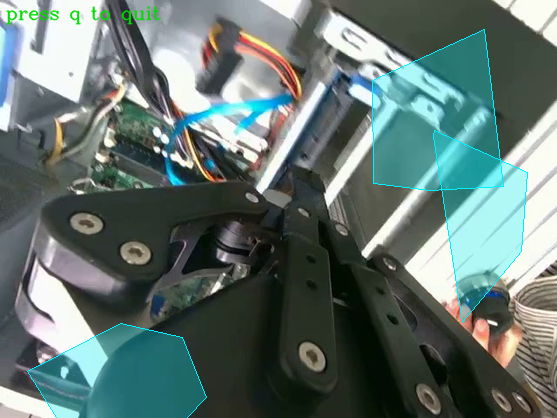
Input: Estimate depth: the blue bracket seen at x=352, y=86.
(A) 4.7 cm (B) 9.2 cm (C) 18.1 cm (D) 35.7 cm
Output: C
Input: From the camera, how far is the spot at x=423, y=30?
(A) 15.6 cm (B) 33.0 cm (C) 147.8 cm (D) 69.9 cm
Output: A
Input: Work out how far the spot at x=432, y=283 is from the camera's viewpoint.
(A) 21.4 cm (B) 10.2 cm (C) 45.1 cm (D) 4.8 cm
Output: C
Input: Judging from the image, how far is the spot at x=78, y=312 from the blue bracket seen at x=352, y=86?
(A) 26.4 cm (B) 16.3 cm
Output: B
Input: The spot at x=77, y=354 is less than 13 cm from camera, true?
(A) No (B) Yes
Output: B
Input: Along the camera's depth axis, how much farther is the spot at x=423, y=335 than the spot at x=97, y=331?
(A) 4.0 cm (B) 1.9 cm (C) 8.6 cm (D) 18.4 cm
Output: A
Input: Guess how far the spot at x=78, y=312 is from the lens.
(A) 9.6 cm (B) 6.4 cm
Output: B
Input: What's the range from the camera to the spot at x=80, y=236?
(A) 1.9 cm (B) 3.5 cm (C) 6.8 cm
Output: C
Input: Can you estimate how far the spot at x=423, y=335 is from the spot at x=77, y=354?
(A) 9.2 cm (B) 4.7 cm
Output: A
